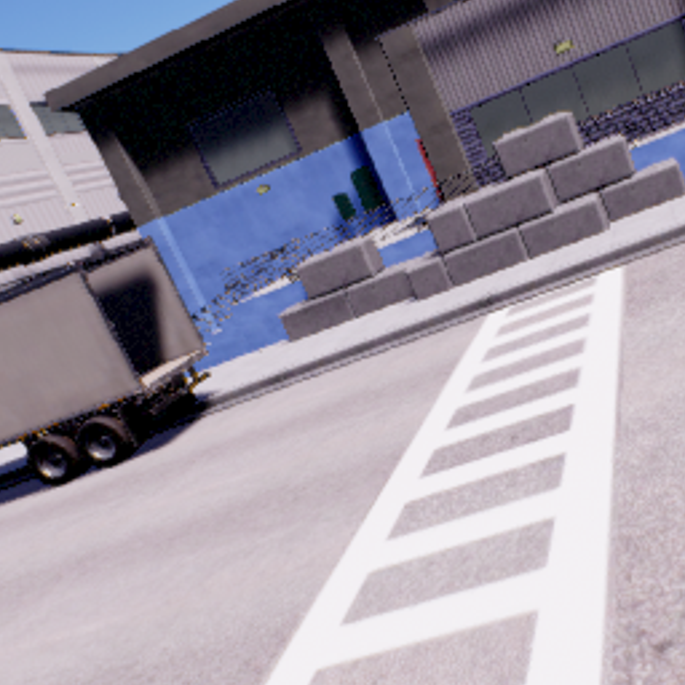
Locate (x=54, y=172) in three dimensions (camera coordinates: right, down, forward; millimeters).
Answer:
(-12868, -7953, 43739)

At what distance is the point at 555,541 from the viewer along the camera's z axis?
6910 millimetres

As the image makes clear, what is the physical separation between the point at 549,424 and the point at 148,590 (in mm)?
5017

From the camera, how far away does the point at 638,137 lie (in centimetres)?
2027

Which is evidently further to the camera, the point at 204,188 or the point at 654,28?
the point at 204,188

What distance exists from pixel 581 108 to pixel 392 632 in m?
18.5

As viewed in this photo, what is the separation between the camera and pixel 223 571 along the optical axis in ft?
32.7

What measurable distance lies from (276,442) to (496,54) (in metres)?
13.0

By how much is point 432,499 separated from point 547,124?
43.6 ft

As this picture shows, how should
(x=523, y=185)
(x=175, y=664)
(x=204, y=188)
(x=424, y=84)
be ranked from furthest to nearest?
(x=204, y=188) > (x=424, y=84) > (x=523, y=185) > (x=175, y=664)

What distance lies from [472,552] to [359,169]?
26.7 metres

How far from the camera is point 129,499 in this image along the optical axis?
15.5m

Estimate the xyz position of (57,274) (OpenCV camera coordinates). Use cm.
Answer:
(-519, -130, 1777)

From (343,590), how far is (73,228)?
36009 millimetres

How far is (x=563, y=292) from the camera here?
16040 millimetres

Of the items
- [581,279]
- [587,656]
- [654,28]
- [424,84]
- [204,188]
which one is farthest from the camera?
[204,188]

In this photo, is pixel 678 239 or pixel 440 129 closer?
pixel 678 239

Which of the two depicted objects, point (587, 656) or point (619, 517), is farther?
point (619, 517)

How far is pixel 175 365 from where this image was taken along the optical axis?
1960cm

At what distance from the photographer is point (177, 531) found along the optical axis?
12.3m

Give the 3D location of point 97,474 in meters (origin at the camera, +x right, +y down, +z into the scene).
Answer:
(-4.78, 2.72, 18.94)

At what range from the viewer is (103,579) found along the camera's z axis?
38.6ft

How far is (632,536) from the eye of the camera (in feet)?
20.9
